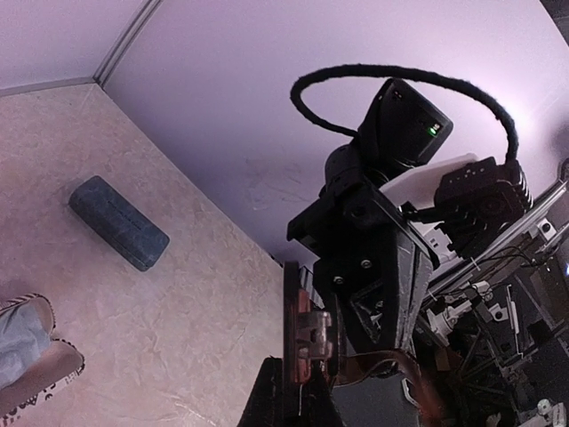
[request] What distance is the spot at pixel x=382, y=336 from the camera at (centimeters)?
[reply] Roughly 14.5cm.
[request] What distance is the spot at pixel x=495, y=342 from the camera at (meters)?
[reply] It's about 2.964m away.
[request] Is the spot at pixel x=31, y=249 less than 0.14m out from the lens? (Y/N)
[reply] N
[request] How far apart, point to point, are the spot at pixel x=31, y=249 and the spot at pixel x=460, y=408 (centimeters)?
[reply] They're about 350.4cm apart.
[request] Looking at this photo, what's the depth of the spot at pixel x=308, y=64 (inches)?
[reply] 24.2in.
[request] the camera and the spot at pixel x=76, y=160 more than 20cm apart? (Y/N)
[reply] Y
